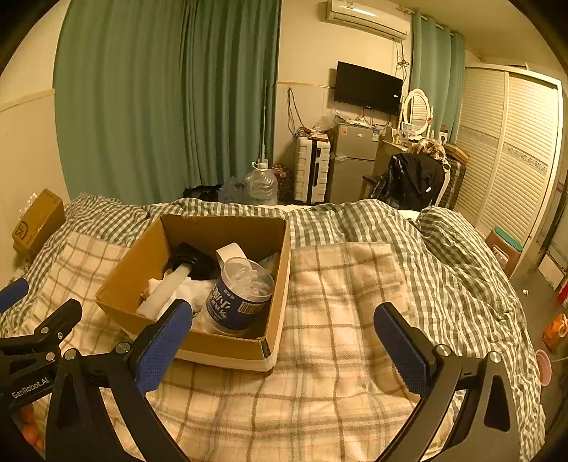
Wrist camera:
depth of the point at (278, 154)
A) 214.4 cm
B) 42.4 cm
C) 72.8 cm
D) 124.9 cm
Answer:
A
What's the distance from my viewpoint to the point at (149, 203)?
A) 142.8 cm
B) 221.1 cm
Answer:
A
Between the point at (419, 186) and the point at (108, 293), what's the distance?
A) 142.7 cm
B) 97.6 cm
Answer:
A
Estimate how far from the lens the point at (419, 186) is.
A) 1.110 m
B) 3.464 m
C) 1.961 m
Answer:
A
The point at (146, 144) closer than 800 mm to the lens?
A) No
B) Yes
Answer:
A
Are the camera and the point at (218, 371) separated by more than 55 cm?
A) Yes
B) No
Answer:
B
